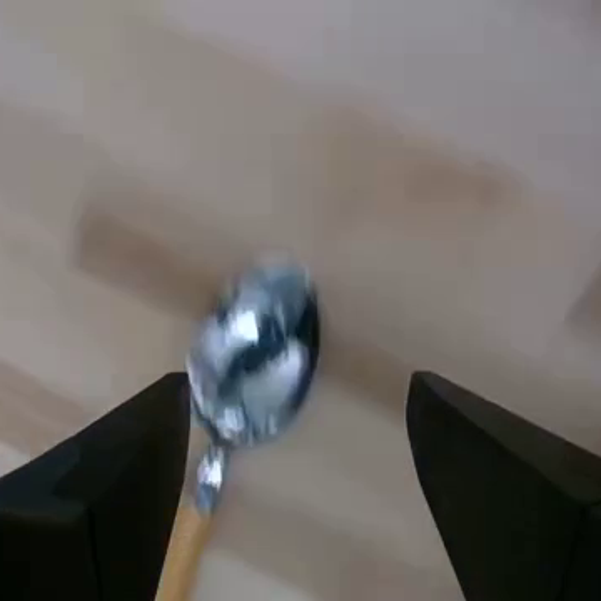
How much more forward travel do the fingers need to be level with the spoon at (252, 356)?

2.7in

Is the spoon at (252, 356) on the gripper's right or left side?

Left

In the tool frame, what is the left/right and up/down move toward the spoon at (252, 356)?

0.4in left; 1.0in down

